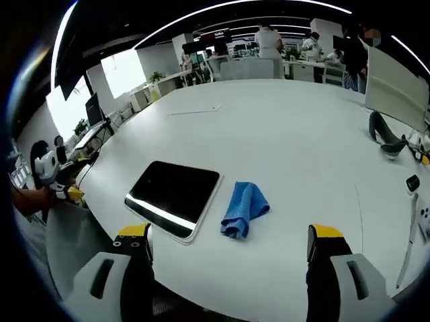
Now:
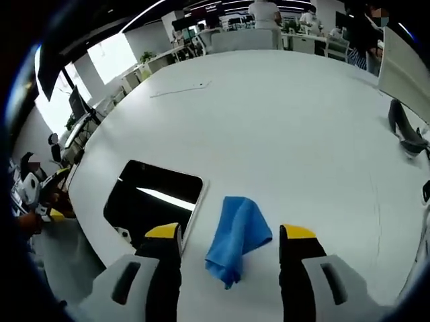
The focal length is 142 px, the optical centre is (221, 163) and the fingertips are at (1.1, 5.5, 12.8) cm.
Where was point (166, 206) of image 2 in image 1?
[188, 194]
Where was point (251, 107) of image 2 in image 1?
[254, 127]
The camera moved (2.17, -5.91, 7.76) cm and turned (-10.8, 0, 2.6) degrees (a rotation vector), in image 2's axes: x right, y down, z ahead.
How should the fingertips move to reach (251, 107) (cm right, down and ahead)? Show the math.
In image 1: (254, 127)
Lens distortion: too large to triangulate
Depth by eye ~ 30.8 cm
Right of the camera ~ 6.9 cm
Down from the camera ~ -13.0 cm
From the fingertips = (right, down, depth) - fingertips = (6.9, -13.0, 30.8) - (1.1, 5.5, 12.8) = (5.8, -18.5, 18.0) cm
Between the fingers? no
